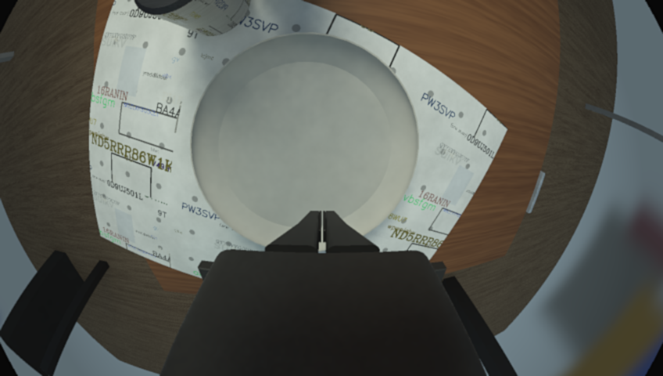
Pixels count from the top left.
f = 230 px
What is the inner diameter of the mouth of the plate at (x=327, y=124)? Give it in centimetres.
26 cm

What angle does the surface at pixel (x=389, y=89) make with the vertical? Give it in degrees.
60 deg

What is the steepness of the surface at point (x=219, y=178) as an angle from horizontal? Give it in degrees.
22 deg

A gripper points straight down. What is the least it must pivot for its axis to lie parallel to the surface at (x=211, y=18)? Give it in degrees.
0 deg

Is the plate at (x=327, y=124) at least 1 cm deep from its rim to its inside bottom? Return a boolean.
True

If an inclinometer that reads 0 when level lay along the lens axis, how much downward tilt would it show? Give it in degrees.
62 deg

